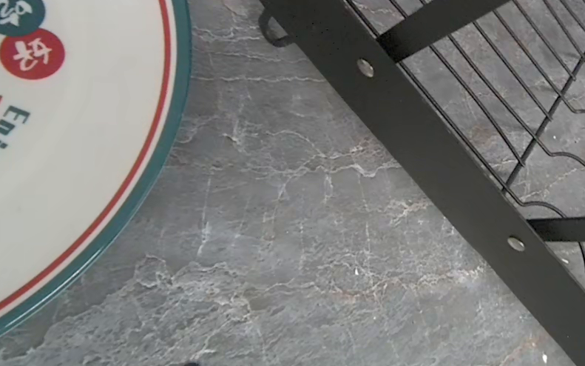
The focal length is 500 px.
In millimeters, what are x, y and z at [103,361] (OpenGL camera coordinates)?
(-61, -57, -216)

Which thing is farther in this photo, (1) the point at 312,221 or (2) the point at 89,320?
(1) the point at 312,221

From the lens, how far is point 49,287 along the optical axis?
0.191 m

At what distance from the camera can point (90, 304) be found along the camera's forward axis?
0.216 metres

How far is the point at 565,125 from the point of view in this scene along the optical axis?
26.4 centimetres

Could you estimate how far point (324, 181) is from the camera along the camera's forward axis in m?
0.242

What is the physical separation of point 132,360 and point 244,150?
0.082m

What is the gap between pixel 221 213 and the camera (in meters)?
0.230

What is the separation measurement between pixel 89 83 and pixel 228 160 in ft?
0.187

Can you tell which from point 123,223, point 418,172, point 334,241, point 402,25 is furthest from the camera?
point 334,241

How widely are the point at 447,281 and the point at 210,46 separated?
15.6 centimetres

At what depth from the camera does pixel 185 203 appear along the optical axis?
0.744ft

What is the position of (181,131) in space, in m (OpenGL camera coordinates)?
(-0.042, 0.021, -0.228)

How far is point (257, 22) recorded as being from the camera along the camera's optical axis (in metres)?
0.241

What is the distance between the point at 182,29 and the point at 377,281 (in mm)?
134

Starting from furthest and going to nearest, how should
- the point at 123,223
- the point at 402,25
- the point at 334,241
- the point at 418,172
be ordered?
the point at 334,241 > the point at 418,172 > the point at 123,223 > the point at 402,25

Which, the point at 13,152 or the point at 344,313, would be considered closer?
the point at 13,152

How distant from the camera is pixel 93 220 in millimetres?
198

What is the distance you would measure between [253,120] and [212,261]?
57 mm

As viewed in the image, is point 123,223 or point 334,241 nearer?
point 123,223

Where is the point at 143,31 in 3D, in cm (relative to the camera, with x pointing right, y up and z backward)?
(-5.4, 5.6, -21.1)

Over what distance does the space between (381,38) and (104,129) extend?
10.5 centimetres

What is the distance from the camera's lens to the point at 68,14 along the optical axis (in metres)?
0.215
